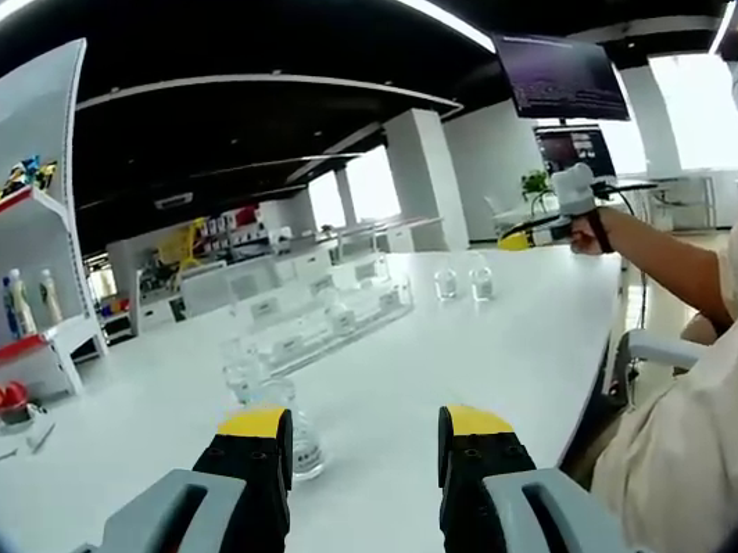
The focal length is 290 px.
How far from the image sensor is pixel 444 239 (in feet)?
14.522

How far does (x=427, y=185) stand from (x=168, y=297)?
3.871 m

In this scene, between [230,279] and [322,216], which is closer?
[230,279]

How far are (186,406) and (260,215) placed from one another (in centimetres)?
549.9

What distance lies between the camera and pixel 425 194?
4485 mm

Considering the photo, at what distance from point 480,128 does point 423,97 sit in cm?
141.2

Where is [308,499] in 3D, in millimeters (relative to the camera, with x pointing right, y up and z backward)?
(-48, -185, -187)

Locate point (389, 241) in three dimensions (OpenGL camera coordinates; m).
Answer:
(0.232, 0.398, -3.360)

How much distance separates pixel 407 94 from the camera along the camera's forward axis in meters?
3.778

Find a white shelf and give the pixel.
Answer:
[28,227]

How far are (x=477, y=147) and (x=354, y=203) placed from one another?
258.7cm

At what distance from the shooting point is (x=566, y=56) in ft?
2.185

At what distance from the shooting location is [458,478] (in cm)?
6.5

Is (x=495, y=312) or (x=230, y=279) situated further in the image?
(x=230, y=279)

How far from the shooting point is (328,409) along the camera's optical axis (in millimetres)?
320

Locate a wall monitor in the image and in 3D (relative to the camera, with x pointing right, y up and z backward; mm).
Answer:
(559, 76), at (683, 698, -691)

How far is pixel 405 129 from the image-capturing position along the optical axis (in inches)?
171.92

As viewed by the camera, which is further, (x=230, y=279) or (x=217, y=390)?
(x=230, y=279)

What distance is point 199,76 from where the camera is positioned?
6.383ft
